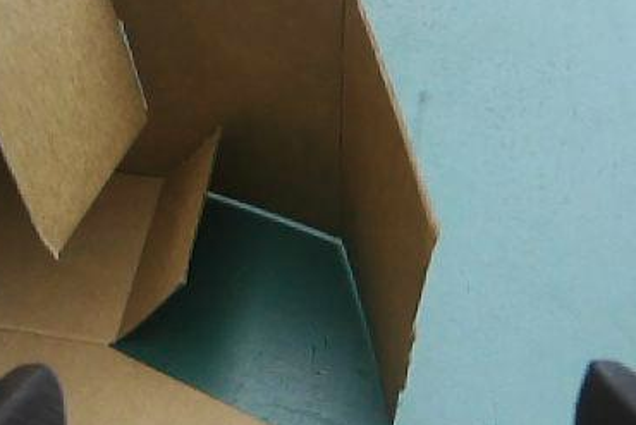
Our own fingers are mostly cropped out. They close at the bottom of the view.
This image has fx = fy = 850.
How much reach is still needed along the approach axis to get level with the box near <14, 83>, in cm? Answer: Still 19.3 cm.
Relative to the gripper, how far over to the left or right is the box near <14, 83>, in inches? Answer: 4.1 in left to line up with the box near <14, 83>.
